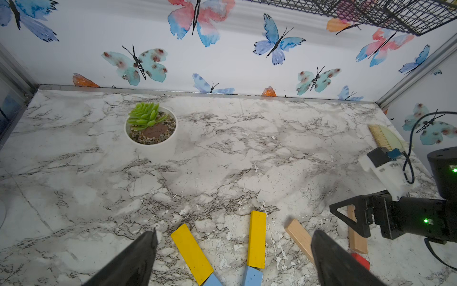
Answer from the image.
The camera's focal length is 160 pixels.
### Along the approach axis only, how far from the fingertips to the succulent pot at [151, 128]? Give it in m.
Estimated 0.22 metres.

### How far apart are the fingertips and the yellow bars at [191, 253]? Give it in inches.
It measures 9 inches.

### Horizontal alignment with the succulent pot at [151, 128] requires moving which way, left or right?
Left, that's it.

